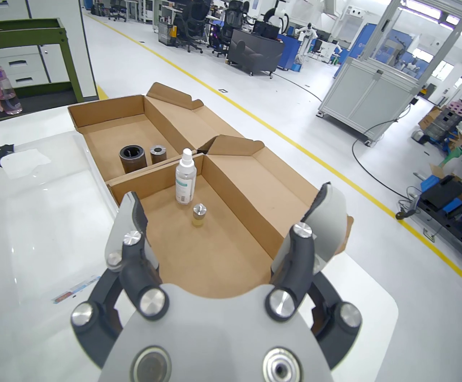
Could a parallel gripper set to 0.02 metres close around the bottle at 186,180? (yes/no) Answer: No.
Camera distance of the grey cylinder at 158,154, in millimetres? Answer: 414
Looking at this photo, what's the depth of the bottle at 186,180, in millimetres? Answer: 336
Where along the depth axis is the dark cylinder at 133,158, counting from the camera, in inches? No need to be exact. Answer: 14
